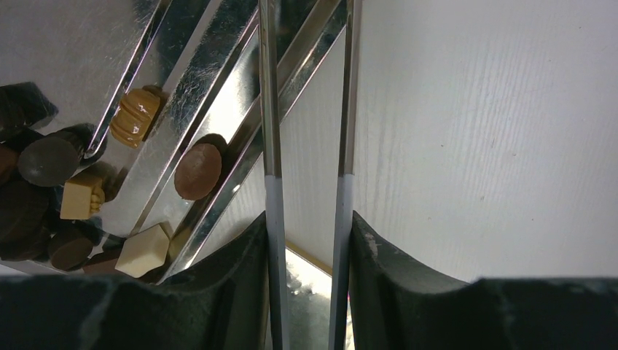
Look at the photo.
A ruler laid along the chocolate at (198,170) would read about 0.04 m.
